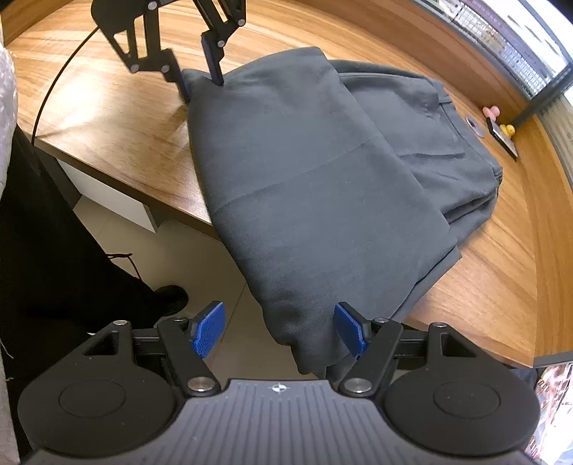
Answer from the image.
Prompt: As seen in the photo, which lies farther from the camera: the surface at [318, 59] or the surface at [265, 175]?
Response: the surface at [318, 59]

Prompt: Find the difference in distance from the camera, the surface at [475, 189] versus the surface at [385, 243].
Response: roughly 5.2 centimeters

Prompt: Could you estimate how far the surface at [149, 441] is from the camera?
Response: roughly 3.3 centimeters

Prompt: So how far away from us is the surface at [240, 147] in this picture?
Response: roughly 18.9 centimeters

